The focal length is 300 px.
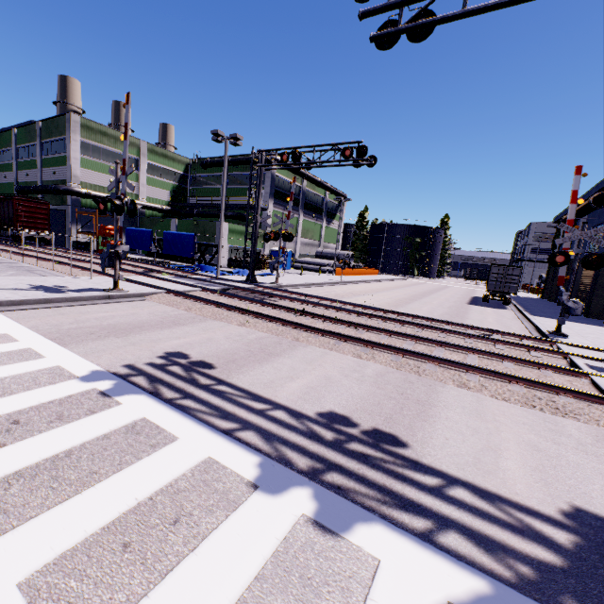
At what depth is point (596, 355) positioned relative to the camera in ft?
35.4

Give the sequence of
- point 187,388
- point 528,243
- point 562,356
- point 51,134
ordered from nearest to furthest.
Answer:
point 187,388, point 562,356, point 51,134, point 528,243

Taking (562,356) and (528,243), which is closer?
(562,356)

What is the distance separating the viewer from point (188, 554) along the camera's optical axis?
263cm

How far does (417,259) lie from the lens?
240 ft

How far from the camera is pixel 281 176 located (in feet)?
137

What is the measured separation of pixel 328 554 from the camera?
2.77 m

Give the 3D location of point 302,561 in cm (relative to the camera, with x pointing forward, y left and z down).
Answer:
(269, 0, 230)

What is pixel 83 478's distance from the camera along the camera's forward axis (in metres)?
3.31

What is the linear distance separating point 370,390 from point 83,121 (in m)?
44.8

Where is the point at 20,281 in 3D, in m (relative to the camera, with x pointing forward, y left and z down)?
(12.48, 11.64, -0.84)

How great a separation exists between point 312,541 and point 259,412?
7.68ft

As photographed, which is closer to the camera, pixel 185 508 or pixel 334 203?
pixel 185 508

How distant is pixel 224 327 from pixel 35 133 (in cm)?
4793

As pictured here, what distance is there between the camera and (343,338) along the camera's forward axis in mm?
9531

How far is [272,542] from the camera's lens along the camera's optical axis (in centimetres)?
283

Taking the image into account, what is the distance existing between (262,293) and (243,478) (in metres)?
13.6

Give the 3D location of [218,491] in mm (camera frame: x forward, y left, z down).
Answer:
(3344, 925, 2095)

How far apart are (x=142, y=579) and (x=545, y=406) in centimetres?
763

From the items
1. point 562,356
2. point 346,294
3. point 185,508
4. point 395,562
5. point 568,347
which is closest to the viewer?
point 395,562

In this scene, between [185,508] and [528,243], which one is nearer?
[185,508]

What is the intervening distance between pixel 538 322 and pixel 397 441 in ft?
57.7

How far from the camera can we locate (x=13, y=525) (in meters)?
2.72
